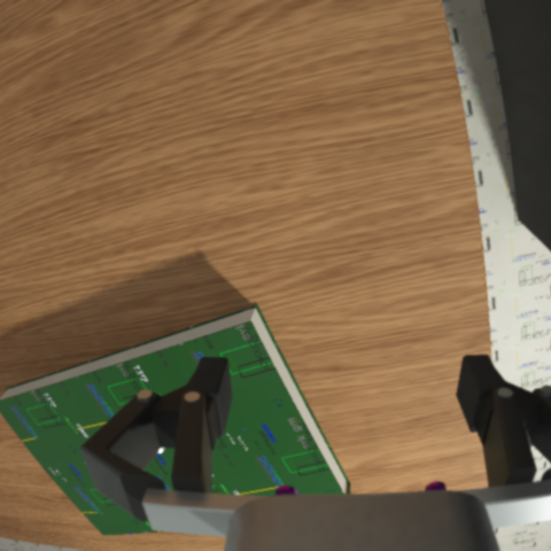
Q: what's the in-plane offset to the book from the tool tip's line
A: 2.4 inches to the left, then 5.6 inches down
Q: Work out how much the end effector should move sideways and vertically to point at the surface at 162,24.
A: 3.7 inches to the left, then 5.2 inches up
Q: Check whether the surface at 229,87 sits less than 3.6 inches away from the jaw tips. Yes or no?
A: no
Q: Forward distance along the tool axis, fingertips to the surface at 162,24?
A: 4.9 inches
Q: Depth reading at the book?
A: 12.4 inches
